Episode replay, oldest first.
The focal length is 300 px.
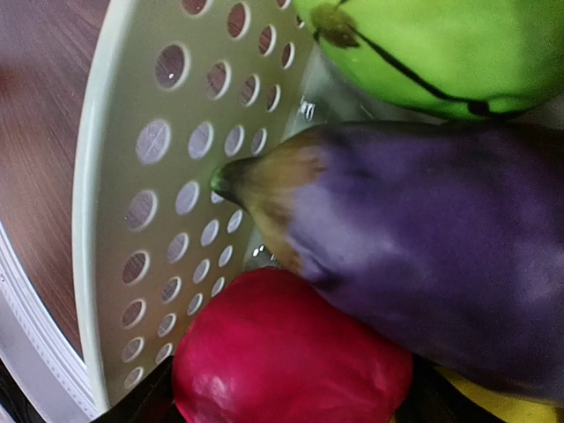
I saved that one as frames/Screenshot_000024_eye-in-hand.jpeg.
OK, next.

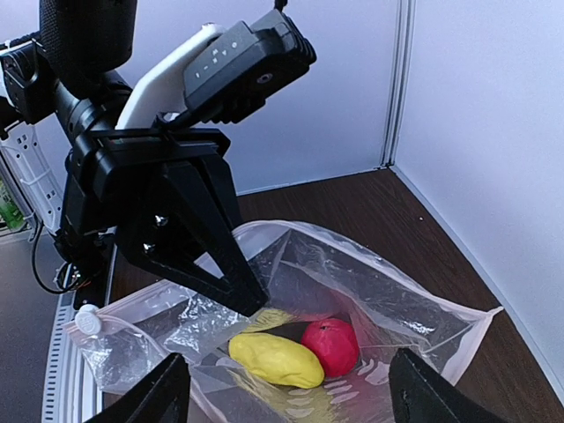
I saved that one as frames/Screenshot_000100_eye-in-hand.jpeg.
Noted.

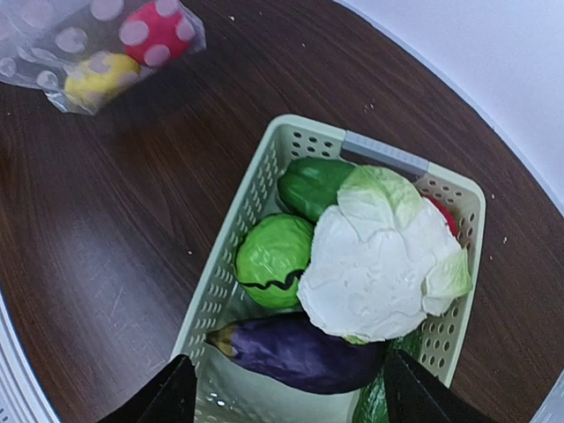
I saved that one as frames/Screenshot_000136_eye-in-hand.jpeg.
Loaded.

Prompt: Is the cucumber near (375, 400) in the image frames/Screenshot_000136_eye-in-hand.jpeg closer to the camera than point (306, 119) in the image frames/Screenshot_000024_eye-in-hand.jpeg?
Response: Nope.

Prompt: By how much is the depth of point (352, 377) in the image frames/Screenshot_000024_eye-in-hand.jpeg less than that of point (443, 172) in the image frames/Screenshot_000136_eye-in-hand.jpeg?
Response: 17.9 cm.

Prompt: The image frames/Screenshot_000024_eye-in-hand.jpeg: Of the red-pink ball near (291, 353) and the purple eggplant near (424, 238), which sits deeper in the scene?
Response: The red-pink ball.

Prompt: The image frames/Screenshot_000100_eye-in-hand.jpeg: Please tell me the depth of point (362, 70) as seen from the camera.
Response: Around 65.1 cm.

